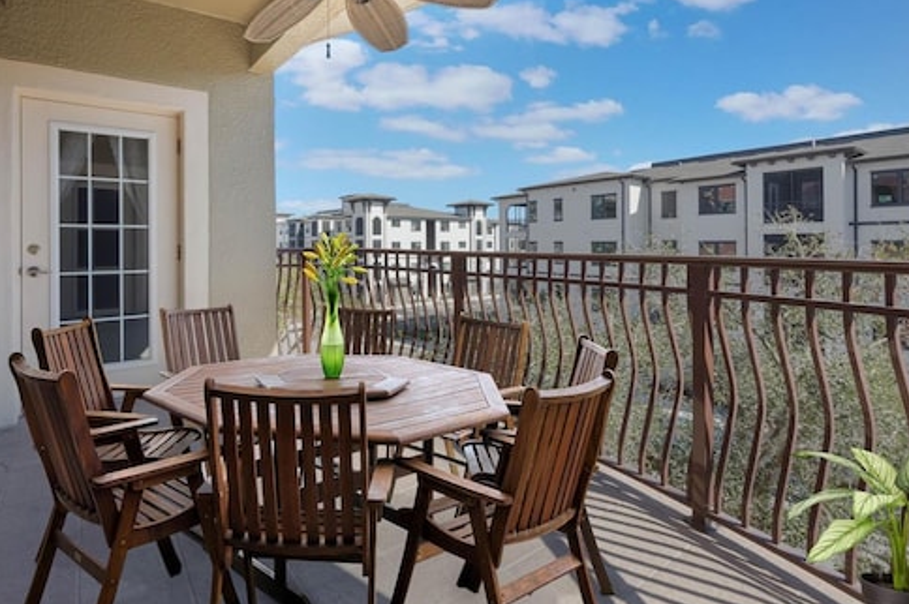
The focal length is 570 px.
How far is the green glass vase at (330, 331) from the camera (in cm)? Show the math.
Edge pixels: (332, 292), (332, 380)
Actual span ≈ 32.5 cm
Span in pixels = 380 - 292 = 88 px
Distance from the camera = focal length * actual span / span in pixels = 570 * 32.5 / 88 = 210.5 cm
